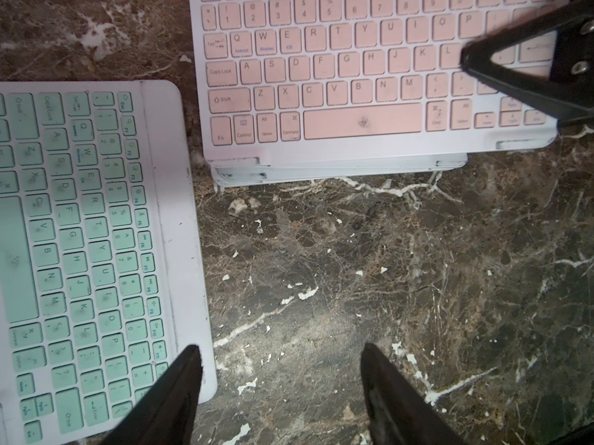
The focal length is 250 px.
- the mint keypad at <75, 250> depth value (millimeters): 177
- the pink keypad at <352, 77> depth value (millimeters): 175
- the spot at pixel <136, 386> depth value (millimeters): 193
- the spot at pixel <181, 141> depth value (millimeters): 196
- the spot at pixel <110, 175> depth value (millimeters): 181
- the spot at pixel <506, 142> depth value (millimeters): 192
